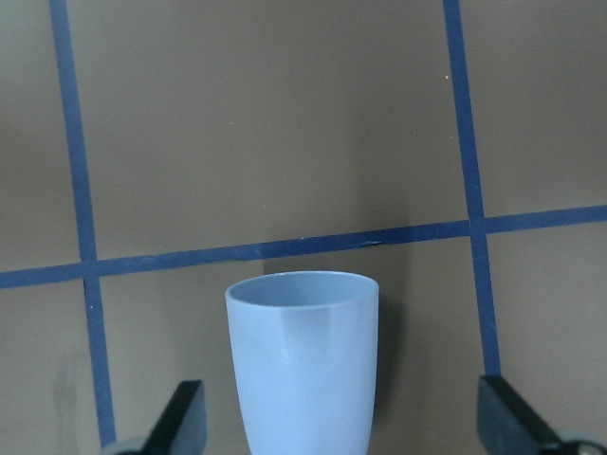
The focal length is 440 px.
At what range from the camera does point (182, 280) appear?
269 millimetres

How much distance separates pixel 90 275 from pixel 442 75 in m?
0.246

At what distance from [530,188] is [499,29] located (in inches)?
3.90

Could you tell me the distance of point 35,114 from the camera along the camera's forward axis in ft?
0.872

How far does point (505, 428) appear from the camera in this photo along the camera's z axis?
0.125 meters

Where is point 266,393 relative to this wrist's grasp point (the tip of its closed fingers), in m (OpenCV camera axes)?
(-0.030, 0.021, 0.049)

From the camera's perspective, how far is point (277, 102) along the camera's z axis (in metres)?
0.268

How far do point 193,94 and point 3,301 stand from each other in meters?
0.172

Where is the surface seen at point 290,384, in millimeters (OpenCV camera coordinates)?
(-7, 73, 204)

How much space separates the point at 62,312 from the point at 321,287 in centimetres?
15.9

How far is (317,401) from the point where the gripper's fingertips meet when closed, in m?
0.051

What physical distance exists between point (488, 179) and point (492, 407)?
0.171m

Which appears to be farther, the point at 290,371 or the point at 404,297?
the point at 404,297

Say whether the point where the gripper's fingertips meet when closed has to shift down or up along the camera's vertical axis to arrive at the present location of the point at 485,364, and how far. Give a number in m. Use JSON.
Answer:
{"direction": "down", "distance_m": 0.027}

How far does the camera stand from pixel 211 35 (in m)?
0.268

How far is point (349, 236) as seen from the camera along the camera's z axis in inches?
10.59

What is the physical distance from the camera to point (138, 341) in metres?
0.268

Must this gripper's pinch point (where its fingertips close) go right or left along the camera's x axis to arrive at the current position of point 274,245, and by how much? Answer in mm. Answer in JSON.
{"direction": "left", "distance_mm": 31}

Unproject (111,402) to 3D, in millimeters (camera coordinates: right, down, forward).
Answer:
(-118, 107, 268)

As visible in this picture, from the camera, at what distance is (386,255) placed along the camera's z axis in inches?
10.64

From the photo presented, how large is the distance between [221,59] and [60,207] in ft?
0.435

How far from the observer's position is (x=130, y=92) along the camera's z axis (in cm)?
26.7

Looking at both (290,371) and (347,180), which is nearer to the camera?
(290,371)

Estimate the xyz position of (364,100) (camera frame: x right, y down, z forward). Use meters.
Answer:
(0.036, -0.078, 0.268)
